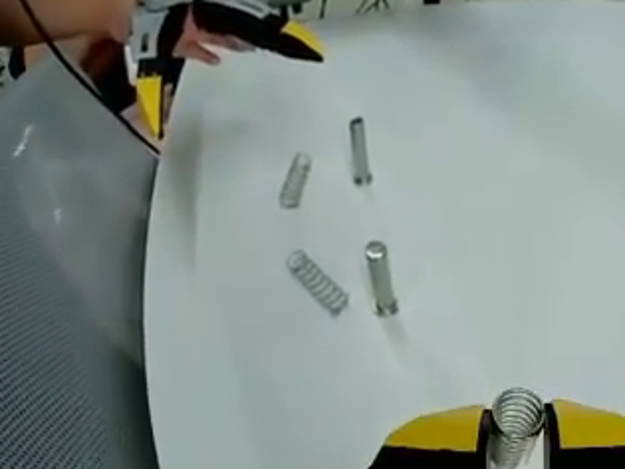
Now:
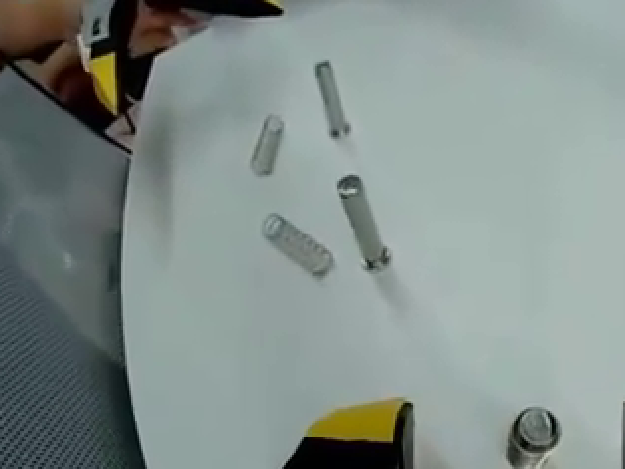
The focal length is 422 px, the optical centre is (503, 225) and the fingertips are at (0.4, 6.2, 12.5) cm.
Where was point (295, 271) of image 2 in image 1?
[312, 306]
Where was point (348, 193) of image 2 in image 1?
[373, 257]
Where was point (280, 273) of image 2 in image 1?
[298, 307]
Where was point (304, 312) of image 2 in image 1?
[318, 344]
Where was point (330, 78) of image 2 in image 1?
[361, 134]
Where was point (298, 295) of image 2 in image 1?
[312, 331]
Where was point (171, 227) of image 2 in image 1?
[195, 237]
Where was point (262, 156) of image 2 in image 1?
[291, 190]
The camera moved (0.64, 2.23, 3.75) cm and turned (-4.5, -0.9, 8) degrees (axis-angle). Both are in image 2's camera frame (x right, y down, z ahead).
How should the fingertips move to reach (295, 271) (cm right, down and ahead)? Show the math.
Same point in image 1: (312, 306)
Lens distortion: too large to triangulate
Estimated depth ≈ 21.2 cm
Right of the camera ≈ -11.5 cm
Down from the camera ≈ 2.6 cm
From the fingertips = (right, down, depth) - fingertips = (-11.5, 2.6, 21.2) - (0.4, 6.2, 12.5) = (-11.9, -3.6, 8.7) cm
Would closing now pinch that exact spot? no
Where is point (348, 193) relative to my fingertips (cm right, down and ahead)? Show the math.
Same point in image 1: (373, 257)
Lens distortion: too large to triangulate
Estimated depth ≈ 17.3 cm
Right of the camera ≈ -6.7 cm
Down from the camera ≈ -1.4 cm
From the fingertips = (right, down, depth) - fingertips = (-6.7, -1.4, 17.3) - (0.4, 6.2, 12.5) = (-7.1, -7.6, 4.8) cm
Would closing now pinch that exact spot? no
